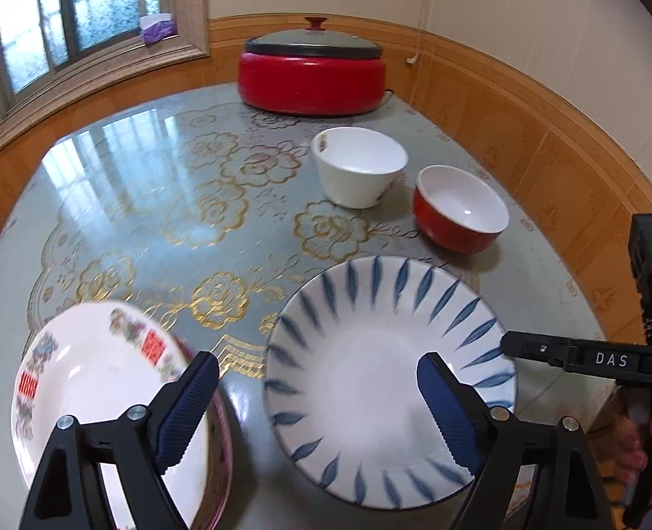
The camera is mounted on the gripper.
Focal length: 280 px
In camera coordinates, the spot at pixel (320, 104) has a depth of 46.2 centimetres.
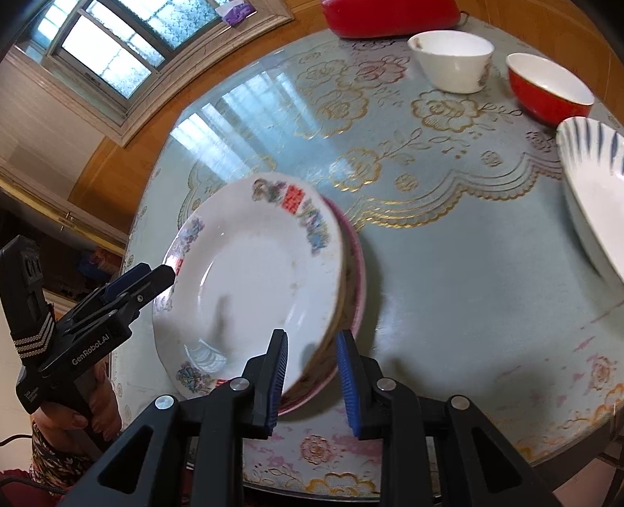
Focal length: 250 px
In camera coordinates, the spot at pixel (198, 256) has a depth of 23.1 centimetres.
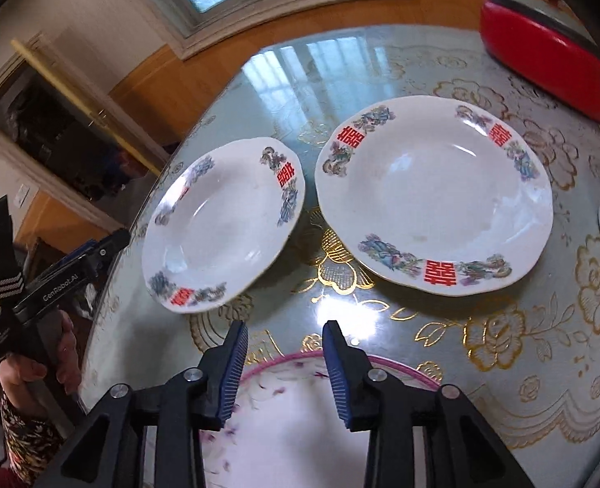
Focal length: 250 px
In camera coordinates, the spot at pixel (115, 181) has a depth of 257.5 centimetres.
